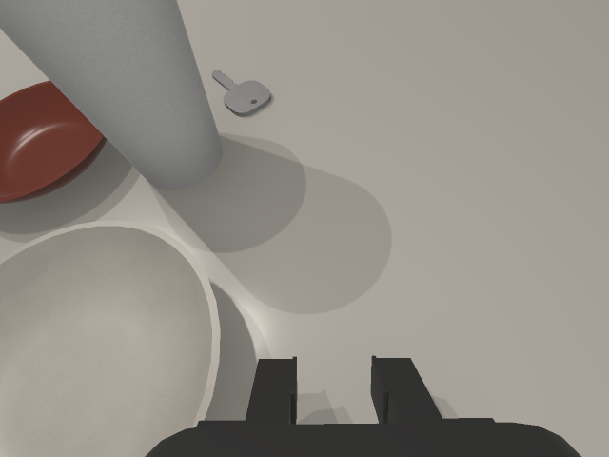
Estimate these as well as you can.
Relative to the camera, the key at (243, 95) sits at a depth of 0.242m.
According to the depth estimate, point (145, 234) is 0.166m from the camera.
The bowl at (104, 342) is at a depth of 0.164m.
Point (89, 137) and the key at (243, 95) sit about 0.101m from each other.
